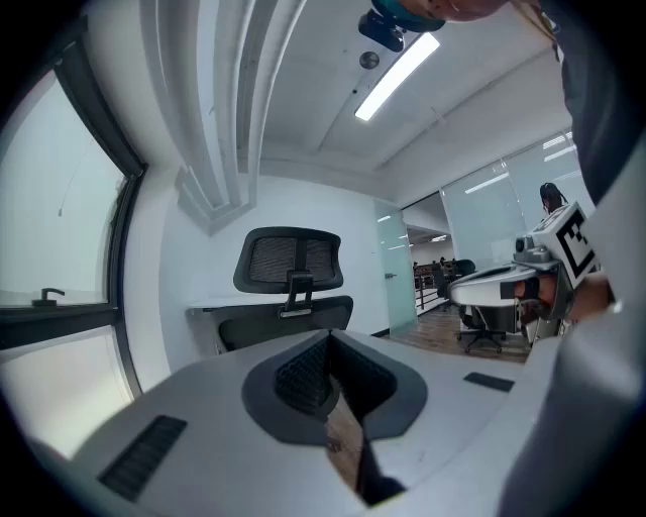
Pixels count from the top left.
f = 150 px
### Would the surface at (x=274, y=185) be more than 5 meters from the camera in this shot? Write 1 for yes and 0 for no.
0

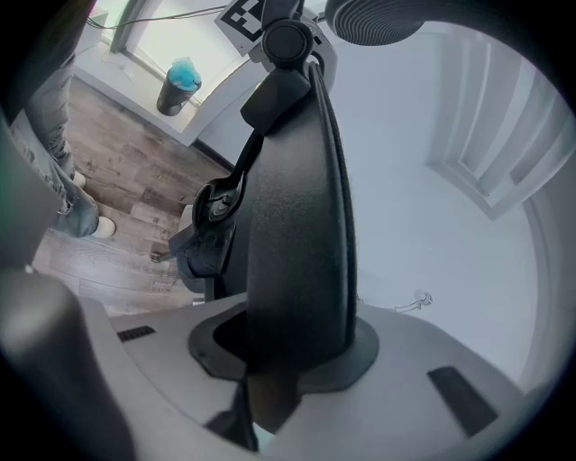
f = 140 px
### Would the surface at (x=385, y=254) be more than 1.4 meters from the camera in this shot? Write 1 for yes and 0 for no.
0

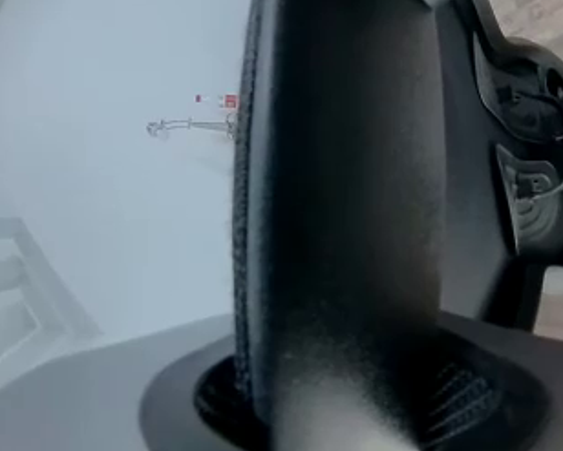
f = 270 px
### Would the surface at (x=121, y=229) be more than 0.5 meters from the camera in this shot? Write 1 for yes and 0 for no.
1

